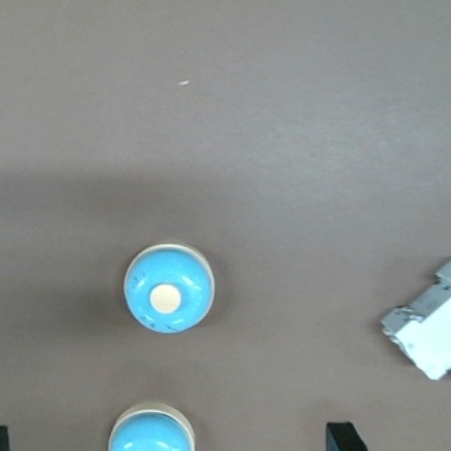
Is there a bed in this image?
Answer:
No
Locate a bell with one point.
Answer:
(151,447)
